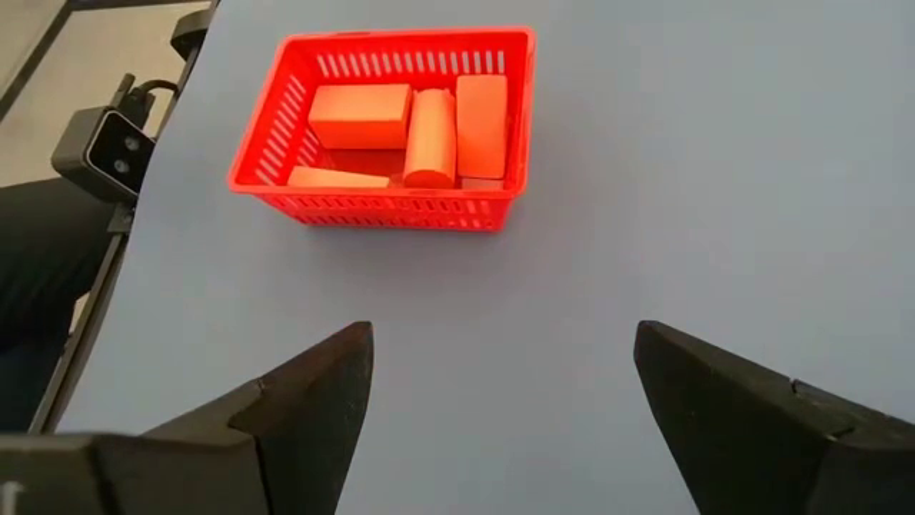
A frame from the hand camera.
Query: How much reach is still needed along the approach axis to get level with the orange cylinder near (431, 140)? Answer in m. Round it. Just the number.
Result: 0.17
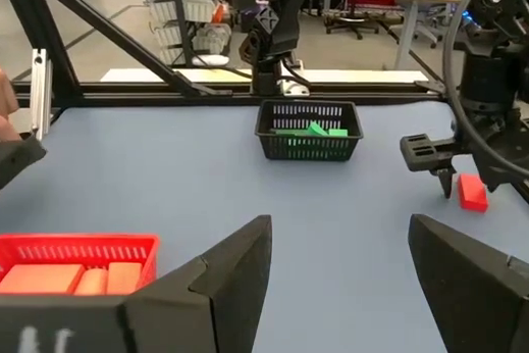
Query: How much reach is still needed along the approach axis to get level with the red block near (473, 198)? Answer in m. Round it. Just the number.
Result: 0.29
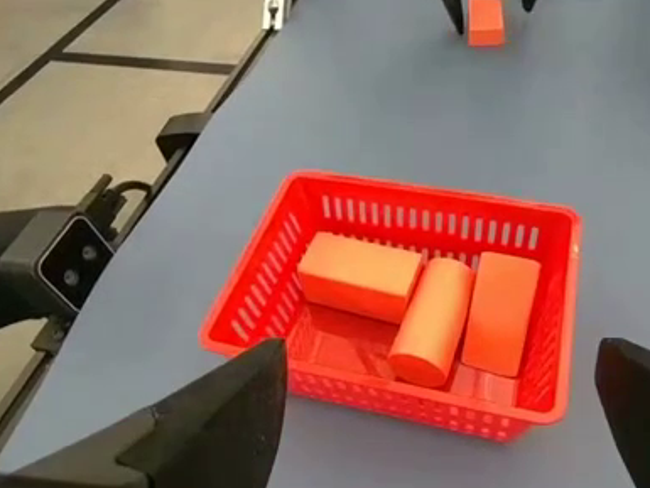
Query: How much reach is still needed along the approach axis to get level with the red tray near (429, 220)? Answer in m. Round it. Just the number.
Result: 0.17
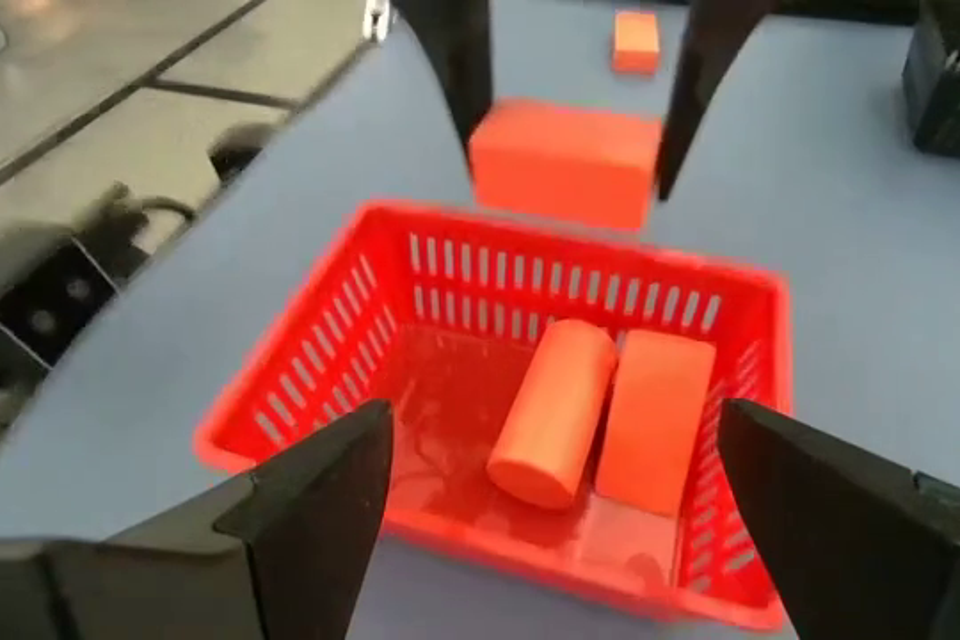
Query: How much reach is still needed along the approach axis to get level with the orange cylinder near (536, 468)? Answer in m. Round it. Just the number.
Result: 0.05
